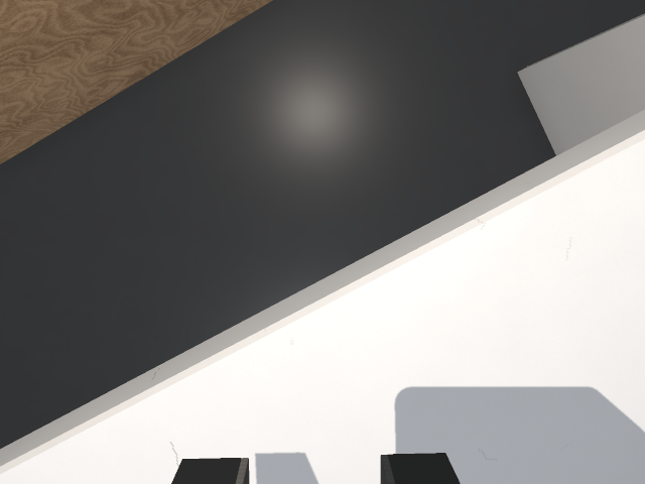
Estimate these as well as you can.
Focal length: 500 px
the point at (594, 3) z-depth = 800 mm
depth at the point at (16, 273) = 906 mm
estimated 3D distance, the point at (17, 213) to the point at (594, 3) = 1030 mm
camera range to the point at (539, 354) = 161 mm
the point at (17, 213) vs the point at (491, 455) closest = the point at (491, 455)
